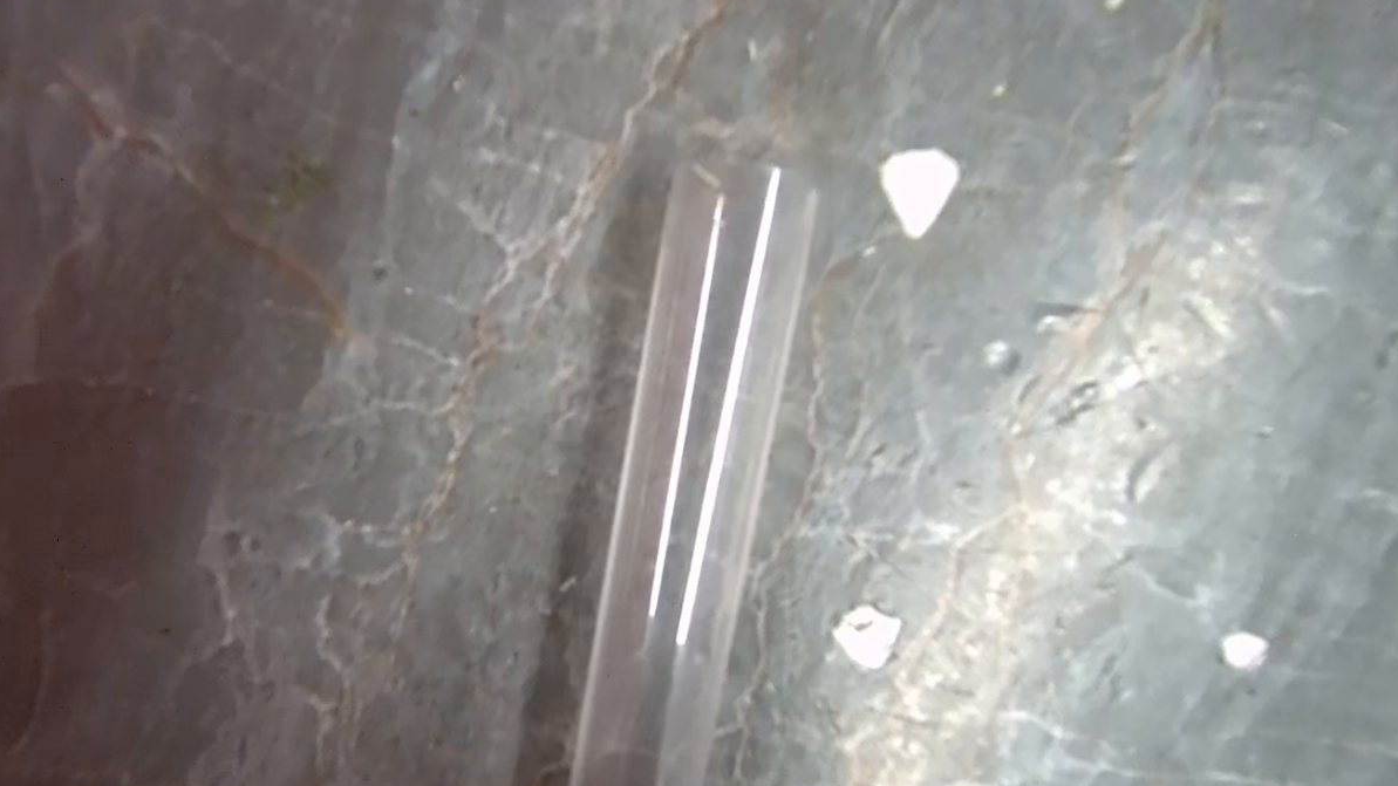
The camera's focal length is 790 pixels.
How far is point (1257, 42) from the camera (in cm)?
8.7
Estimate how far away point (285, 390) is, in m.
0.09
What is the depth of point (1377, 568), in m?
0.09
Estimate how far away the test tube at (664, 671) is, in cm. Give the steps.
Physical size ≈ 1.6 cm
Edge pixels: (591, 659), (722, 682)
Apparent size = √((722 − 591)² + (682 − 659)²) = 133 px
Distance = focal length × physical size / apparent size = 790 × 1.6 / 133 = 9.5 cm
